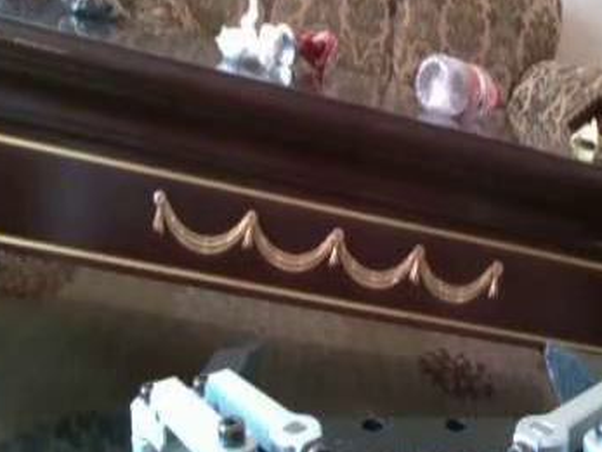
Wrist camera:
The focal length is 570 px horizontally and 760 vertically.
what depth is pixel (228,108) at
(Unit: millimetres) Return JSON. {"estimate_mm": 669}
what depth is pixel (327,21) at
(Unit: millimetres) Return JSON. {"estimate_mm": 2345}
what depth is pixel (189,109) at
(Unit: millimetres) Return JSON. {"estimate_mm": 675}
what depth is pixel (576,35) at
(Unit: millimetres) Return JSON. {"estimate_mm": 2701}
what depth is pixel (165,316) at
(Unit: millimetres) Return JSON. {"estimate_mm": 1371}
